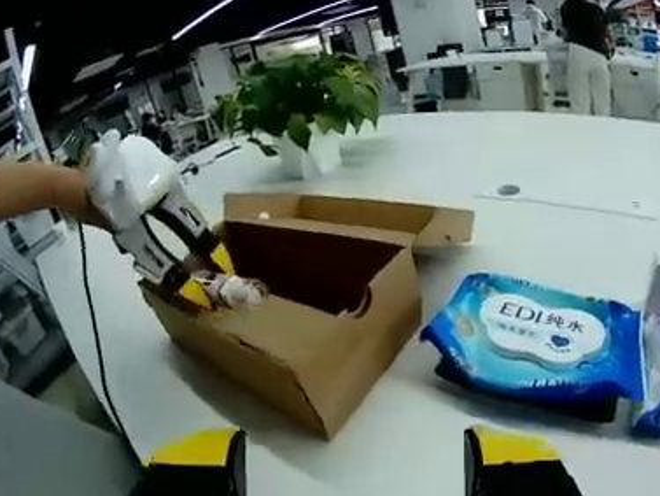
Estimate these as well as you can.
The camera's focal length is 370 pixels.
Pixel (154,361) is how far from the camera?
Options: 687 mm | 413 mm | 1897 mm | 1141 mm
413 mm
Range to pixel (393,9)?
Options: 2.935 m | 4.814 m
4.814 m
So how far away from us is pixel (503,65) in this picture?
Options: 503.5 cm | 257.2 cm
257.2 cm
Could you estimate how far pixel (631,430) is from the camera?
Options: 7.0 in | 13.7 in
7.0 in
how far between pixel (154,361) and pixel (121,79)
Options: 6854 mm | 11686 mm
6854 mm
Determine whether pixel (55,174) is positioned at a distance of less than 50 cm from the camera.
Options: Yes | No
Yes
